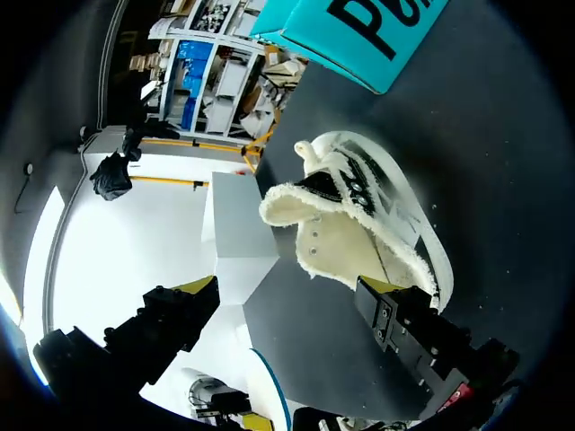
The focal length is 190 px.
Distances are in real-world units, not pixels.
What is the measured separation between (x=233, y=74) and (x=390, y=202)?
2048 millimetres

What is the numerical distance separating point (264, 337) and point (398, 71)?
26.34 inches

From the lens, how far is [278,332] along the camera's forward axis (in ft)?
1.333

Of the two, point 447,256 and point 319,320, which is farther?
point 319,320

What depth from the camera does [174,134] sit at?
1.605 m

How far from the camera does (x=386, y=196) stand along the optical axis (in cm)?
14.9

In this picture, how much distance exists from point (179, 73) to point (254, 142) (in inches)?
60.63

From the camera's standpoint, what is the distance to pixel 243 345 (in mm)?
1243

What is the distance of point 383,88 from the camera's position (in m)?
0.182

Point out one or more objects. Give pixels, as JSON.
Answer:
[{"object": "shoe", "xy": [355, 224]}]

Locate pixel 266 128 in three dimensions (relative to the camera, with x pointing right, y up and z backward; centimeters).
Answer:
(-27.7, 105.1, -219.8)

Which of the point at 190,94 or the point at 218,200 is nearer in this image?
the point at 218,200

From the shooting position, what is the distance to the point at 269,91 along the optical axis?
5.123 ft

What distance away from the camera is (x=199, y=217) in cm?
174.1

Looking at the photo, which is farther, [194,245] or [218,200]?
[194,245]

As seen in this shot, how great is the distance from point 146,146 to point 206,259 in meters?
1.863

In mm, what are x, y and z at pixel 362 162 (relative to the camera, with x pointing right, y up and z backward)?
(74, 50, -175)

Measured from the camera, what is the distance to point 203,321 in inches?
3.15
